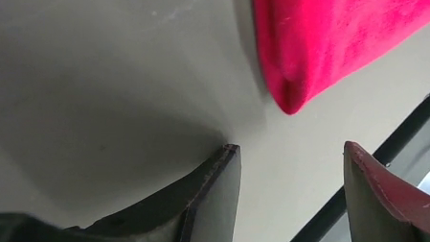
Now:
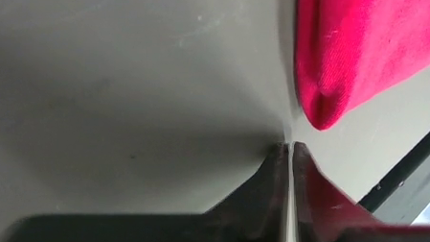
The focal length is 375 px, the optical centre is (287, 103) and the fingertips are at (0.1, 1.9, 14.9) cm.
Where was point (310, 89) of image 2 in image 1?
[275, 75]
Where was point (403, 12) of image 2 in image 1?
out of view
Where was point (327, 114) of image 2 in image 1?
[294, 99]
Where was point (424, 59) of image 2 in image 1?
[388, 40]
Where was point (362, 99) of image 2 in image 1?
[328, 82]
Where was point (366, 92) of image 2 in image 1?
[331, 76]
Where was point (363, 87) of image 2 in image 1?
[326, 71]
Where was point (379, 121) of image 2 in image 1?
[356, 103]
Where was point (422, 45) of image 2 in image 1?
[384, 27]
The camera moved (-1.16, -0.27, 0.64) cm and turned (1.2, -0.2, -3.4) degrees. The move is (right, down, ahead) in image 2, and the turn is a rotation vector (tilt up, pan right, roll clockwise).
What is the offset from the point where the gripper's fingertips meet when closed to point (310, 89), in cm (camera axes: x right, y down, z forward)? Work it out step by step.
Match in image 1: (275, 75)
Lens distortion: small
Without the rotation = (275, 75) rotated by (-1.2, 0.2, 3.4) degrees = (278, 82)
Disparity in x = 278 − 310 = -32 px
Pixels from centre = 278 − 287 = -9 px
Depth = (focal length × move right − pixels from centre × move ahead) ÷ disparity = (375 × (-1.16) − (-9) × 0.64) ÷ (-32) = (-435 − (-5.76)) ÷ (-32) = -429.24 ÷ (-32) = 13.4 cm
Right of the camera = (x − centre x) × depth ÷ focal length = (310 − 287) × 13.4 ÷ 375 = 0.8 cm
Down from the camera = (y − centre y) × depth ÷ focal length = (89 − 103) × 13.4 ÷ 375 = -0.5 cm
Offset = (right, down, depth) − fingertips = (0.8, -0.5, 13.4) − (0.1, 1.9, 14.9) = (0.7, -2.4, -1.5) cm
Between the fingers? no
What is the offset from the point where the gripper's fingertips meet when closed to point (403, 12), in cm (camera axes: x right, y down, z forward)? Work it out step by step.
Match in image 1: out of view, so can't triangulate
Depth ≈ 13.5 cm
Right of the camera = (x − centre x) × depth ÷ focal length = (403 − 287) × 13.5 ÷ 375 = 4.2 cm
Down from the camera = (y − centre y) × depth ÷ focal length = (12 − 103) × 13.5 ÷ 375 = -3.3 cm
Offset = (right, down, depth) − fingertips = (4.2, -3.3, 13.5) − (0.1, 1.9, 14.9) = (4.1, -5.2, -1.4) cm
Between the fingers? no
